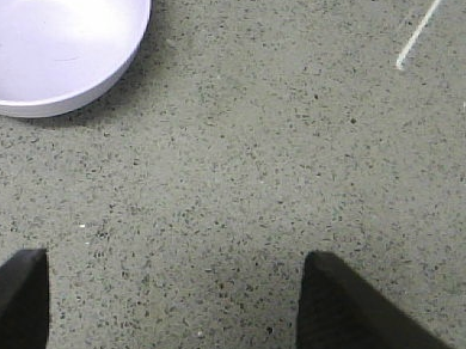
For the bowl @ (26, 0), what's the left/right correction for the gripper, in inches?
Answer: 3.6 in left
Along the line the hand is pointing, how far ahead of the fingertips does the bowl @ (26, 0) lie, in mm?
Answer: roughly 281 mm
